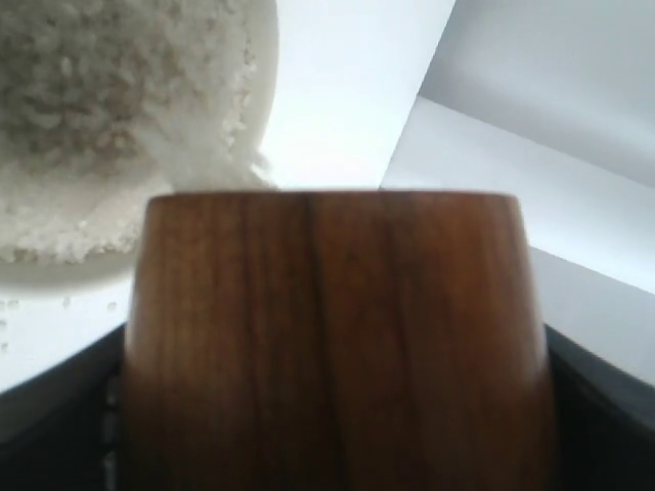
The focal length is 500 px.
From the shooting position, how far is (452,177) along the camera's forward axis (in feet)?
1.31

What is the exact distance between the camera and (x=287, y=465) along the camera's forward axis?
2.69 inches

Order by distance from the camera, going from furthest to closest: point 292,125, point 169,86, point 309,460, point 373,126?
point 373,126, point 292,125, point 169,86, point 309,460

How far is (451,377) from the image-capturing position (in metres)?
0.07

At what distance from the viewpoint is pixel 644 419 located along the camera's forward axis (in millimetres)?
72

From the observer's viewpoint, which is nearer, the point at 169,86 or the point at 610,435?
the point at 610,435

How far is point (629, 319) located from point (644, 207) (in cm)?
8.3

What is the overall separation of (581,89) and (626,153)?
59 mm

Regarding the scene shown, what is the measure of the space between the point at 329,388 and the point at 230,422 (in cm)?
1.4

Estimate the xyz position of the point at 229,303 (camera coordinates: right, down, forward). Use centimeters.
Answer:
(-1.4, 1.1, 7.2)

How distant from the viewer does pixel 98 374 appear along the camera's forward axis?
0.282ft

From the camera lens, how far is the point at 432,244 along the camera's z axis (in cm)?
7.6

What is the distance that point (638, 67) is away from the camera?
0.36 meters

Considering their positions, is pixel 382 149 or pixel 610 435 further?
pixel 382 149

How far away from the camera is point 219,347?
71 mm

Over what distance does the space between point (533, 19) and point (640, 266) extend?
20.3 centimetres

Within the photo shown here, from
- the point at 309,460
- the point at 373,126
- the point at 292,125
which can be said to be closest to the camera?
the point at 309,460

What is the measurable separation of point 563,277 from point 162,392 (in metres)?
0.38

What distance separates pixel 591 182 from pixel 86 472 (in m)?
0.36

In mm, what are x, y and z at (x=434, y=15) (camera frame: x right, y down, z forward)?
(81, -158, 382)

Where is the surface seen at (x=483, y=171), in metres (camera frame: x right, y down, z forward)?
(0.122, -0.042, 0.392)

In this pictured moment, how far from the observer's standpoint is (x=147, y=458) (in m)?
0.08
